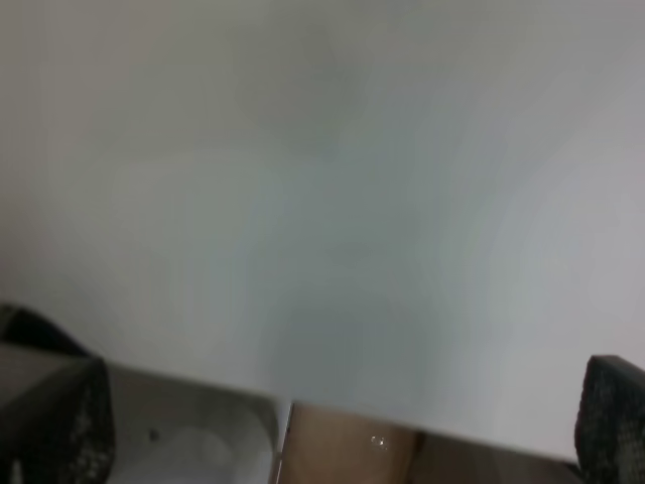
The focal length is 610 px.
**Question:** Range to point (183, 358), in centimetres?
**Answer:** 33.4 centimetres

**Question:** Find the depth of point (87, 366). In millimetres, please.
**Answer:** 118 millimetres

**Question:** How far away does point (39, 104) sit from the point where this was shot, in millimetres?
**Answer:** 297 millimetres

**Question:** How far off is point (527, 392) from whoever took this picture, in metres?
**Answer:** 0.331 metres

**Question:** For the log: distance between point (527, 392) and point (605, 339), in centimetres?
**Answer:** 4.9 centimetres

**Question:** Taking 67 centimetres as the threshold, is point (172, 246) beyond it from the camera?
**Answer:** Nope

